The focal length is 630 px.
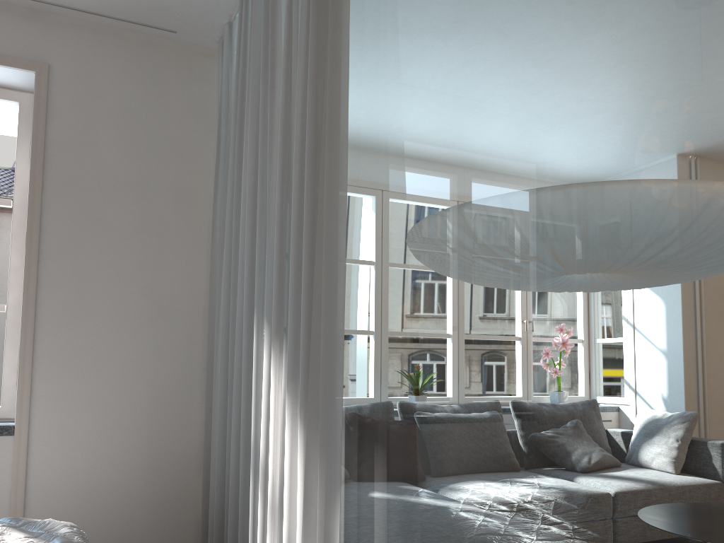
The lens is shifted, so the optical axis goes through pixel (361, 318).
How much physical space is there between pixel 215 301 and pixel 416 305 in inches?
71.3

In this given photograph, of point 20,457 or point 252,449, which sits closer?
point 252,449

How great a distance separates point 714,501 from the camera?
76 centimetres

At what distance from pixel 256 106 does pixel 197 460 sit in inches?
69.7

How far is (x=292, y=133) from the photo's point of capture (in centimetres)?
209

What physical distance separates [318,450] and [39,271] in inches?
79.7

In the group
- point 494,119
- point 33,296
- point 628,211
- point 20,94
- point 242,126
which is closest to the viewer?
point 628,211

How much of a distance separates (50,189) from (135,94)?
0.66 meters

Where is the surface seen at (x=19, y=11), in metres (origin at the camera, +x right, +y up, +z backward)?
(-1.64, 1.47, -2.99)

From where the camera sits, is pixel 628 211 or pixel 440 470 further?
pixel 440 470

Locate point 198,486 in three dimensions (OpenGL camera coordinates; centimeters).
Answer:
(-83, -86, -318)

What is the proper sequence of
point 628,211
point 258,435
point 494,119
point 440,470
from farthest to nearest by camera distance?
point 258,435 > point 440,470 > point 494,119 > point 628,211

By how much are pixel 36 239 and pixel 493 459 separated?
259 centimetres

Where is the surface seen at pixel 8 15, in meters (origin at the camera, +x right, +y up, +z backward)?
(-1.68, 1.44, -2.97)

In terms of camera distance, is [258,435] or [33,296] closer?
[258,435]

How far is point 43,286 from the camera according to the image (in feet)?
9.68

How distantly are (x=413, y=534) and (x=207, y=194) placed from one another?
2.41 meters

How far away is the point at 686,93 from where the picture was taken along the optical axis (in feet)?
2.69

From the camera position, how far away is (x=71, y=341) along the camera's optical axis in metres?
2.98

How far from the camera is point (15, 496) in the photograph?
283cm

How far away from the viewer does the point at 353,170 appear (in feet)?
5.99

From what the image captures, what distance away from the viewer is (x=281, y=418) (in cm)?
202

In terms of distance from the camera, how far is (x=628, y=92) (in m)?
0.91
